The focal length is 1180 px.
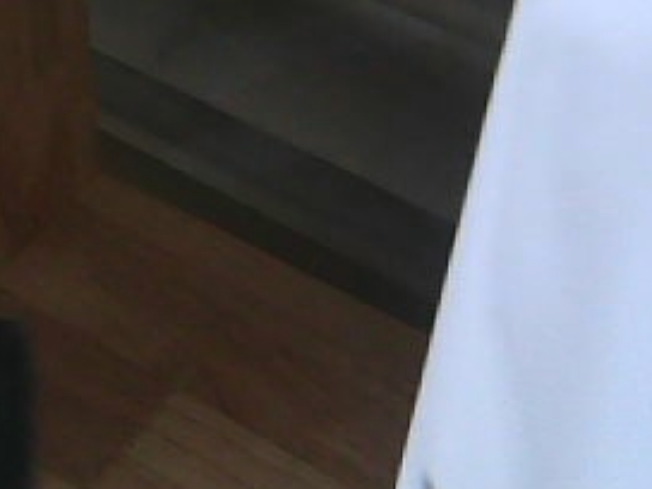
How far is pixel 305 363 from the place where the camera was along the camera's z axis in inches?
26.29

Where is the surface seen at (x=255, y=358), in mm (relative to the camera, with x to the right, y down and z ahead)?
(-39, 62, 665)

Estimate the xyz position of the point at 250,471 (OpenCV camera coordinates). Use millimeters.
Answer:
(-39, 114, 621)

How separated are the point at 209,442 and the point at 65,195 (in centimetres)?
18.7

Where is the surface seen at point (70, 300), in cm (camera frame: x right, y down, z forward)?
(-14.5, 3.2, 67.9)

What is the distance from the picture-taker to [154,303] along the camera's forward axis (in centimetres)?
68.5

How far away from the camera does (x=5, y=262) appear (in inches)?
26.99

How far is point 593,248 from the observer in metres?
0.12

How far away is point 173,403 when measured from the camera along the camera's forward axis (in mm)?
643

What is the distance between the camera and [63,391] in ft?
2.10

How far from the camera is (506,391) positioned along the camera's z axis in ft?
0.42

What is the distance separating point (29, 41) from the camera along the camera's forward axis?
60.5 centimetres

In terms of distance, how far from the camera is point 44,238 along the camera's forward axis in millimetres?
707

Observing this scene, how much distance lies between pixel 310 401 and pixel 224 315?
0.239ft
